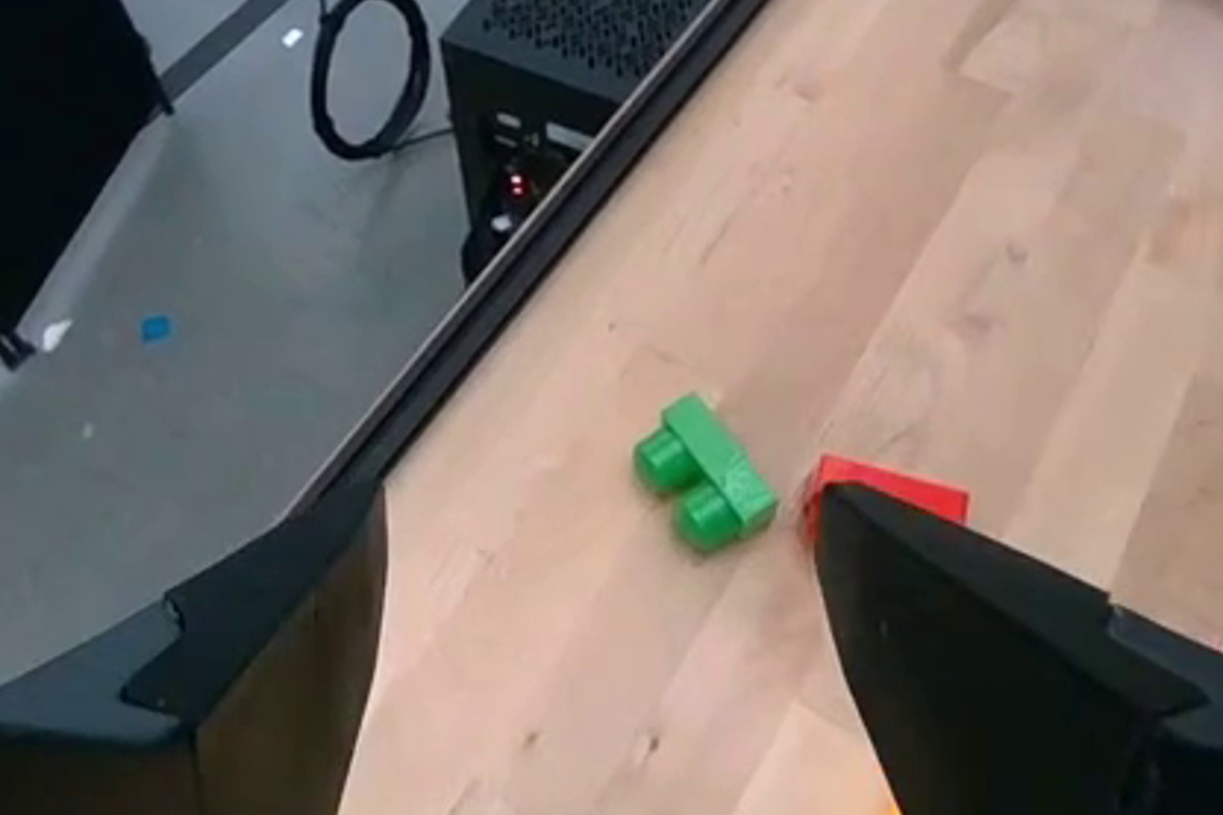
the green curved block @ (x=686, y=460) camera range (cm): 43
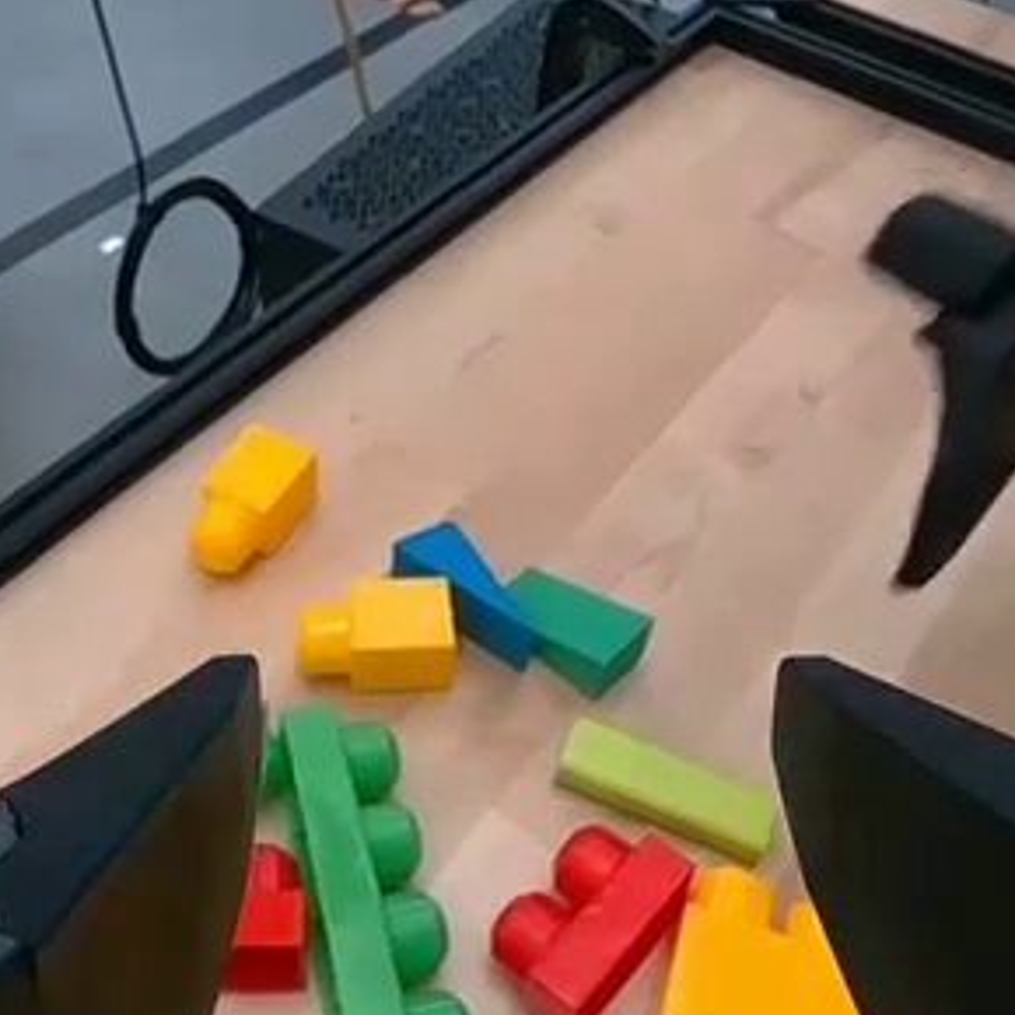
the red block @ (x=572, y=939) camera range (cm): 35
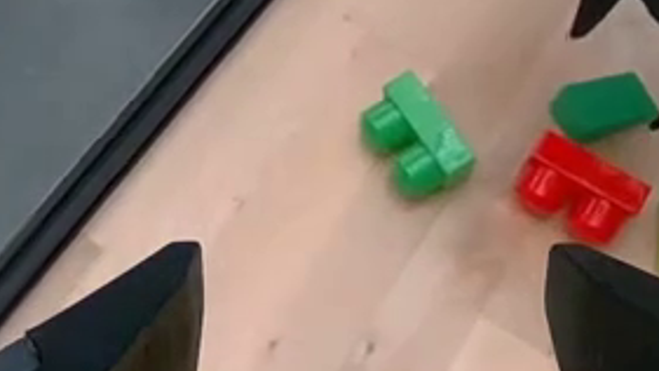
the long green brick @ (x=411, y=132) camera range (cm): 43
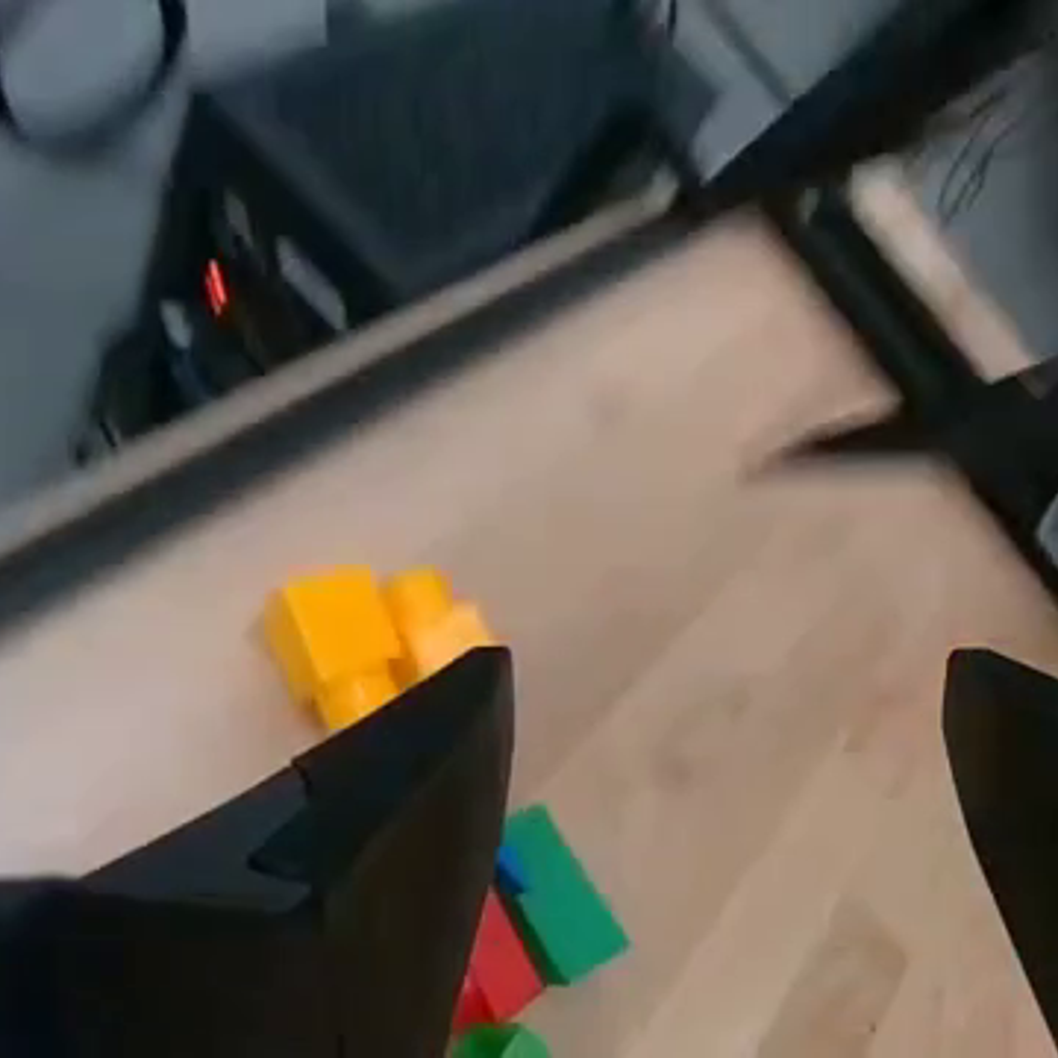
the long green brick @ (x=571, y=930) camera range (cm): 34
